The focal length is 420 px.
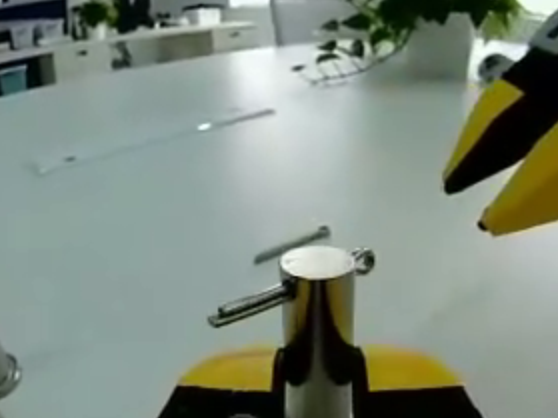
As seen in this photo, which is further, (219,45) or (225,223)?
(219,45)

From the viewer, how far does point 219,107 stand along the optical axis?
1.794ft

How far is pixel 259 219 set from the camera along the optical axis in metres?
0.273

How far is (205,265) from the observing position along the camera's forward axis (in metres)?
0.230

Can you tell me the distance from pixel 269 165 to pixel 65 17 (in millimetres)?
5139

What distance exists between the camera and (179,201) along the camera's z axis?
0.302 metres

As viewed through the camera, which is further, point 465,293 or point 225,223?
point 225,223

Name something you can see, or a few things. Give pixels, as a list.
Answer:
- fitted cotter pin (249, 309)

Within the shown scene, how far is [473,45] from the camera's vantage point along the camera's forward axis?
713 mm

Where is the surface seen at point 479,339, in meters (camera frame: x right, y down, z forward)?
(0.086, 0.059, 0.165)

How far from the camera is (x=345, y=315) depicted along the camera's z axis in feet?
0.349

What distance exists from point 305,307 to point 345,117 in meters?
0.411

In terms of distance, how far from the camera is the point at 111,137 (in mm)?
448

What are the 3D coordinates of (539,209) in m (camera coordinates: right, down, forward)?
(0.081, 0.002, 0.115)

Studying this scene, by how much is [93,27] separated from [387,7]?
2889mm

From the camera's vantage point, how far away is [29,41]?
4.005m

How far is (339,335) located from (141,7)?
12.801 feet

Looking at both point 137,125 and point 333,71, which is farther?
point 333,71
